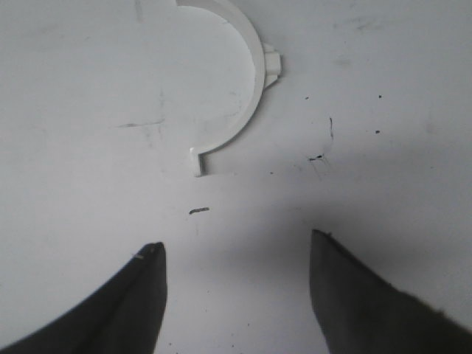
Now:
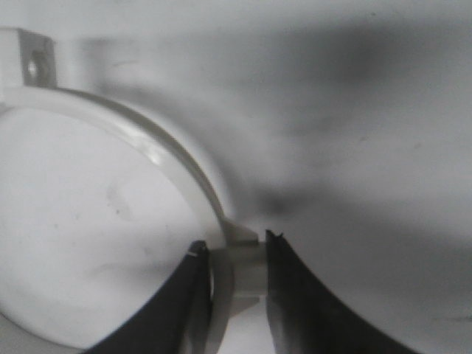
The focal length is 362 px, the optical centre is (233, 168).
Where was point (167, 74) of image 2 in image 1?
out of view
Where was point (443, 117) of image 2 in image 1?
[98, 26]
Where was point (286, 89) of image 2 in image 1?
[23, 17]
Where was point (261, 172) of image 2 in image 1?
[14, 59]
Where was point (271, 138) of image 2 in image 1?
[18, 41]
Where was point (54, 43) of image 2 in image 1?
out of view
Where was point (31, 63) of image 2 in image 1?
out of view
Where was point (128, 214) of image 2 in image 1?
out of view
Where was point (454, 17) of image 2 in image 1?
out of view
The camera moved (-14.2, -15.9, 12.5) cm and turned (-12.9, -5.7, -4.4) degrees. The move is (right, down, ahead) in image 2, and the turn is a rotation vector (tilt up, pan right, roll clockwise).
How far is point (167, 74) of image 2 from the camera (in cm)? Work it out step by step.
Match in image 1: out of view, so can't triangulate
Depth by eye ≈ 13.8 cm
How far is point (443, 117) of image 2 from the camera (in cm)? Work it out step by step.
Match in image 1: (98, 26)
Lens distortion: small
Without the rotation = (98, 26) rotated by (12.9, 5.7, 4.4) degrees = (139, -82)
Shift in x = 139 − 443 = -304 px
Pixels from centre = 139 − 233 = -94 px
Depth = (focal length × move right − pixels from centre × move ahead) / shift = (362 × (-14.2) − (-94) × 12.5) / (-304) = (-5140.4 − (-1175)) / (-304) = -3965.4 / (-304) = 13.0 cm
